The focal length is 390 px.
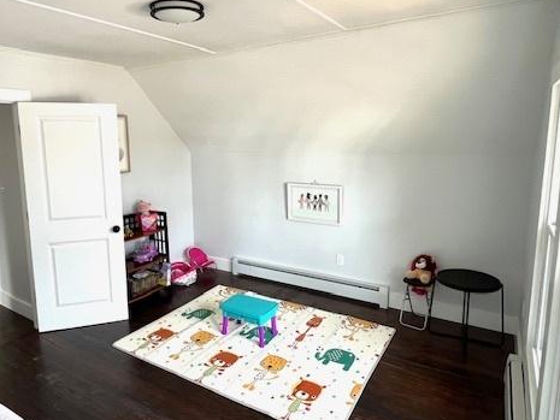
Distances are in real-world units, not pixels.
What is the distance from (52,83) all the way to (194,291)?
8.07 ft

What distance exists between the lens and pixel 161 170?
4.40m

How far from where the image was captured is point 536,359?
85.7 inches

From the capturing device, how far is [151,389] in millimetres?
2606

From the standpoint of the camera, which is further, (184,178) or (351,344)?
(184,178)

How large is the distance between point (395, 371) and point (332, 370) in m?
0.44

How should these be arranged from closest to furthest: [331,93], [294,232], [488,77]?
[488,77] < [331,93] < [294,232]

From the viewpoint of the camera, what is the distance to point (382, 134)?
136 inches

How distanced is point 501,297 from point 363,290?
1.16 m

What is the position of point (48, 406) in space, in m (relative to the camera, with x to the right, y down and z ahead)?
(-1.47, 1.24, 2.40)

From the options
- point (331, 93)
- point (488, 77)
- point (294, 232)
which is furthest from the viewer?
point (294, 232)

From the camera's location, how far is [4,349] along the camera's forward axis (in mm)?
2987

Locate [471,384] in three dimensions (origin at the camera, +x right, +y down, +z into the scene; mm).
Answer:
(1268, 1164, 2771)

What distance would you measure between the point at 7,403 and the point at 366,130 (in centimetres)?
333

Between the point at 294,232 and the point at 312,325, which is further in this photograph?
the point at 294,232

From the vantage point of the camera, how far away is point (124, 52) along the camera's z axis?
121 inches

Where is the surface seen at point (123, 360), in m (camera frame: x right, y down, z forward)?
(-1.19, 1.14, 2.91)

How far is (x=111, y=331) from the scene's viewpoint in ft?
10.9

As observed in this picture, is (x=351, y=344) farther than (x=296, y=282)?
No

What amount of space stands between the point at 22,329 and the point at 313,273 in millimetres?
2810

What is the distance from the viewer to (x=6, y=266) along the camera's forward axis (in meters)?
3.64

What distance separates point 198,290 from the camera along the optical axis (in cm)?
424

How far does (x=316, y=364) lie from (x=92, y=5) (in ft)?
8.97
